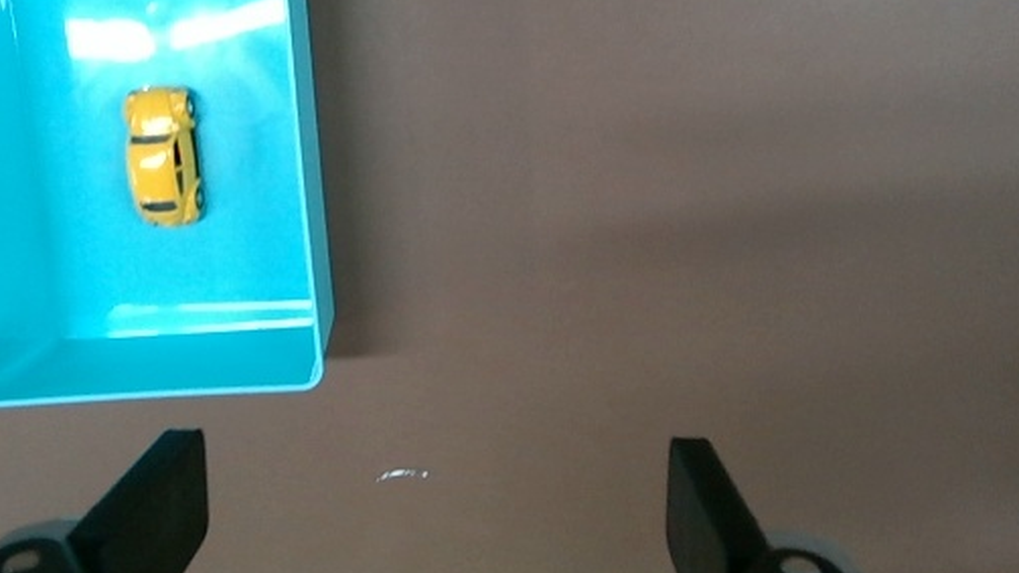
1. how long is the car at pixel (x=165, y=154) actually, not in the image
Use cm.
10.3 cm.
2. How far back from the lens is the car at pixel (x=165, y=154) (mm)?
563 mm.
